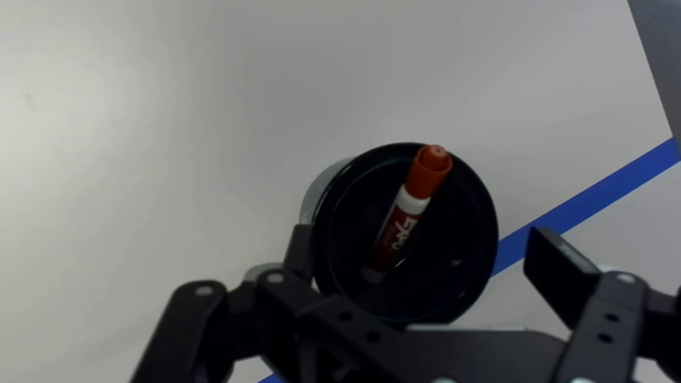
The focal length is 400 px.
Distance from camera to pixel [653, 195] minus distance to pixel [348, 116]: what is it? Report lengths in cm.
About 6.7 centimetres further away.
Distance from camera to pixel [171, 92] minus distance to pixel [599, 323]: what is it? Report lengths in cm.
About 17.0 centimetres further away.
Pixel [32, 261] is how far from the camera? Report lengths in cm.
24.8 centimetres or so.
